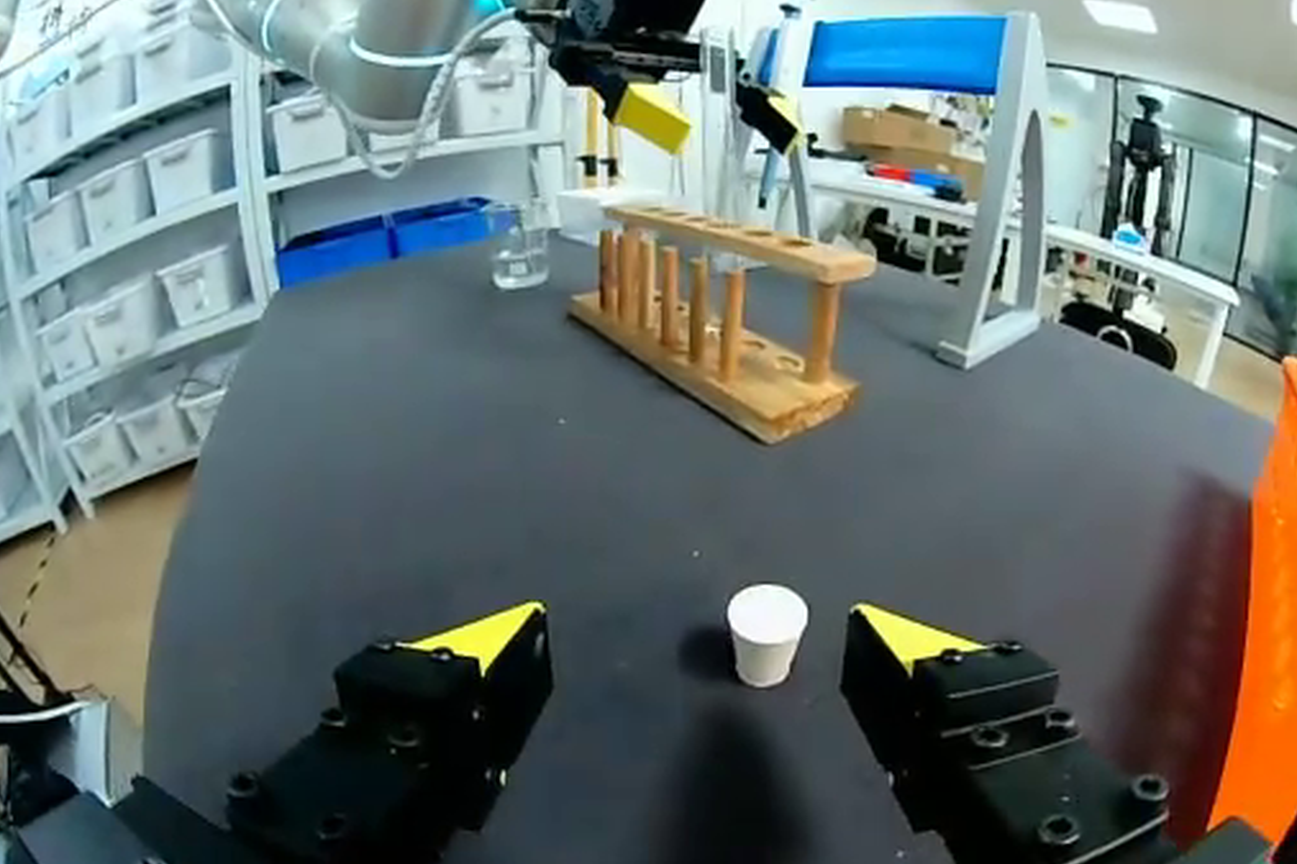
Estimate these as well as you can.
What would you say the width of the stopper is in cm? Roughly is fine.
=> Just about 2 cm.
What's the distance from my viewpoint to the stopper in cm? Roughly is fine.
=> Roughly 13 cm from the viewpoint.
